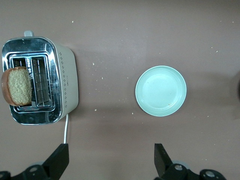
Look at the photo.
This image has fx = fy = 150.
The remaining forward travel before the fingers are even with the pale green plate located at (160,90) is 16 in.
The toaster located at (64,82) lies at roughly 17 in from the camera.
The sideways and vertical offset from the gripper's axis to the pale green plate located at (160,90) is 6 in right and 1 in up.
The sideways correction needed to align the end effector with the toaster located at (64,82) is 6 in left.
